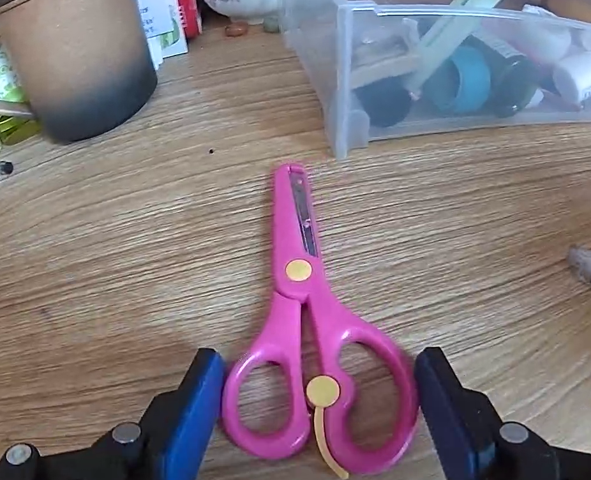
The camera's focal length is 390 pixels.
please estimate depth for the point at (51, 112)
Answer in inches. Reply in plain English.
The distance from the camera to the point at (51, 112) is 7.7 inches.

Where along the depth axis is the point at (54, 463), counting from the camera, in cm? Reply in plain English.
The camera sees the point at (54, 463) at a depth of 6.5 centimeters.

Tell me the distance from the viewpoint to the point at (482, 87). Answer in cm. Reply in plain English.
The camera is separated from the point at (482, 87) by 17.2 centimeters.

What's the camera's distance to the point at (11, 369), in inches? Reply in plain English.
Along the camera's viewing axis, the point at (11, 369) is 5.1 inches out.

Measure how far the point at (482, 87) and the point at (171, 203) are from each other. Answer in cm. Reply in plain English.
The direct distance between the point at (482, 87) and the point at (171, 203) works out to 16.4 centimeters.

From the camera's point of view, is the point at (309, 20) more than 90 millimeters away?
Yes

